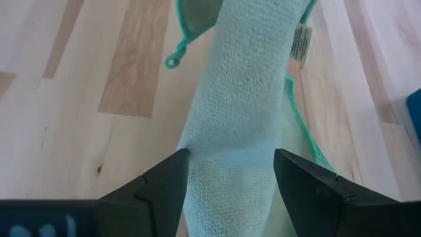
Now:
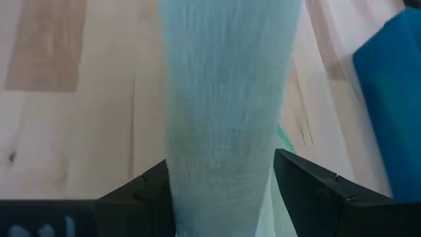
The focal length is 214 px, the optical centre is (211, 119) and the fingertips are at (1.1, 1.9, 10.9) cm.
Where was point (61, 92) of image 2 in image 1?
[140, 117]
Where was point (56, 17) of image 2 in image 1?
[140, 53]
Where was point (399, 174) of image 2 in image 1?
out of view
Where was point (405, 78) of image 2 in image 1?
out of view
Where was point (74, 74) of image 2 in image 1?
[151, 101]
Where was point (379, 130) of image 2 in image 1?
out of view
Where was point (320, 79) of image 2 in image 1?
[370, 115]
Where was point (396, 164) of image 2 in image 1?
out of view
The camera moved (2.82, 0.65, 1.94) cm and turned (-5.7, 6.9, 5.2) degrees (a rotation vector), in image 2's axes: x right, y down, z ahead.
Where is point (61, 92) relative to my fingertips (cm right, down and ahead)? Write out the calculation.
In image 1: (140, 117)
Lens distortion: small
With the camera's turn undone = (140, 117) rotated by (5.7, -6.9, -5.2) degrees = (109, 103)
Disparity in x = 109 − 61 = 48 px
Pixels from centre = 109 − 211 = -102 px
Depth = (focal length × move right − pixels from centre × move ahead) / disparity = (214 × 2.82 − (-102) × 1.94) / 48 = (603.48 − (-197.88)) / 48 = 801.36 / 48 = 16.7 cm
Right of the camera ≈ -11.9 cm
Down from the camera ≈ -2.2 cm
Offset = (right, down, depth) − fingertips = (-11.9, -2.2, 16.7) − (1.1, 1.9, 10.9) = (-13.0, -4.1, 5.8) cm
Between the fingers? no
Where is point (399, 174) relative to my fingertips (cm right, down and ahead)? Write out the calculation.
In image 1: out of view, so can't triangulate
Estimated depth ≈ 22.2 cm
Right of the camera ≈ 19.8 cm
Down from the camera ≈ 5.8 cm
Offset = (right, down, depth) − fingertips = (19.8, 5.8, 22.2) − (1.1, 1.9, 10.9) = (18.7, 3.9, 11.3) cm
Between the fingers? no
